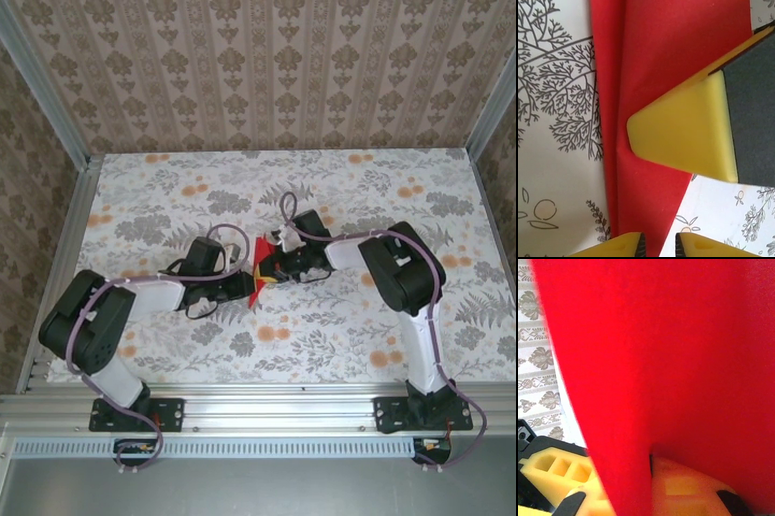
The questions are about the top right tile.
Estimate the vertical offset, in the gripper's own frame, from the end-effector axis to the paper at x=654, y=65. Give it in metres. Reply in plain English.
The up/down move of the end effector in its own frame that lines it up with the paper at x=654, y=65 is 0.057m up.
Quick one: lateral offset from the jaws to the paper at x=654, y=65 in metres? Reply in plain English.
Measured sideways from the fingers, the position of the paper at x=654, y=65 is 0.003m to the left.
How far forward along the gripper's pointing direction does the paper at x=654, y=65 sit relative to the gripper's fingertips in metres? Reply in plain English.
The remaining forward travel before the fingers are even with the paper at x=654, y=65 is 0.030m.
